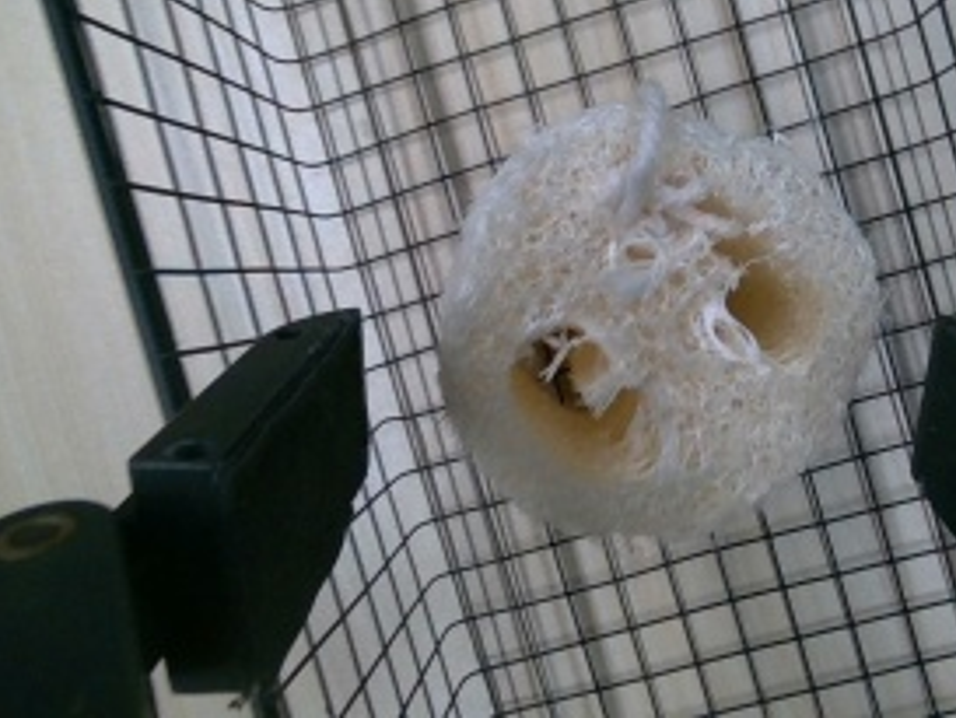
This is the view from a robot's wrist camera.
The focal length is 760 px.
- Can you estimate how wide the loofah sponge actually is? Roughly is fine.
- approximately 6 cm
